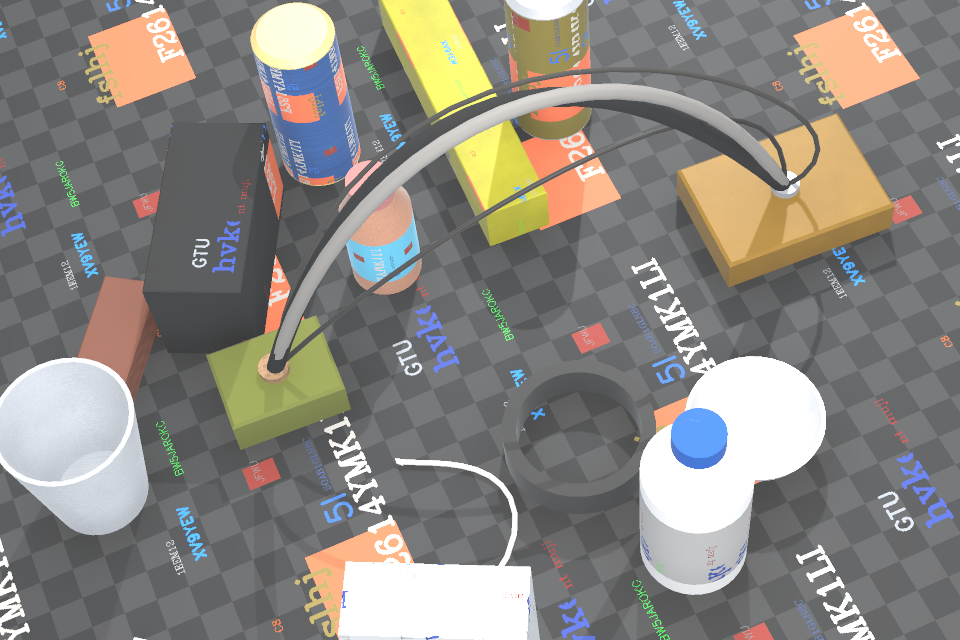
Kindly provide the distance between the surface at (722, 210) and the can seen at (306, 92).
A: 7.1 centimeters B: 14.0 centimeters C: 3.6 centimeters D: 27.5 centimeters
D
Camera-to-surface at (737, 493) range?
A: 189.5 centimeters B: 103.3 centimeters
B
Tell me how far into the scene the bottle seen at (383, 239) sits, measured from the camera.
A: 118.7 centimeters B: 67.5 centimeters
A
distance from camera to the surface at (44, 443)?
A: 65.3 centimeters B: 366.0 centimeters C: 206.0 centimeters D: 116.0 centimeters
D
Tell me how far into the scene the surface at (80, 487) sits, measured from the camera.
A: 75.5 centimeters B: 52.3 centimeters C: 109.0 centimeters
C
